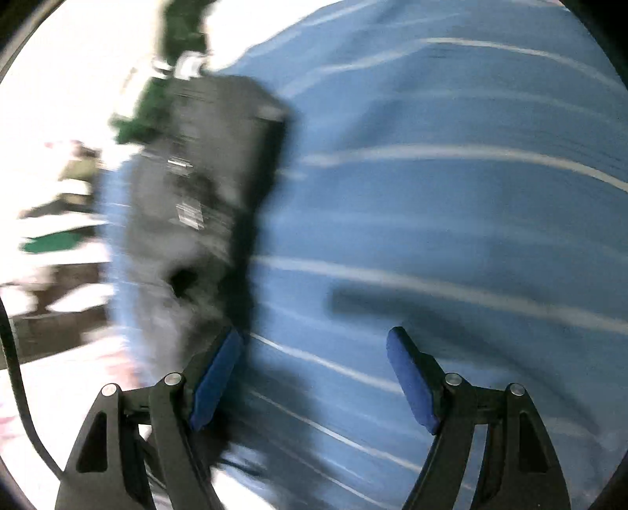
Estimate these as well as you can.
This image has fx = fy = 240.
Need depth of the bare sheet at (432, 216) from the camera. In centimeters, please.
About 11.9 centimeters
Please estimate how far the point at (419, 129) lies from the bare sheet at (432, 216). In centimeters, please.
About 5.3 centimeters
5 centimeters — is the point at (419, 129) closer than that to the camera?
No
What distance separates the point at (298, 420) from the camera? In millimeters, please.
About 198 millimeters
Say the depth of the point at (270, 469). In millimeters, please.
About 225 millimeters
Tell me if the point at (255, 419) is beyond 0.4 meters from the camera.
No
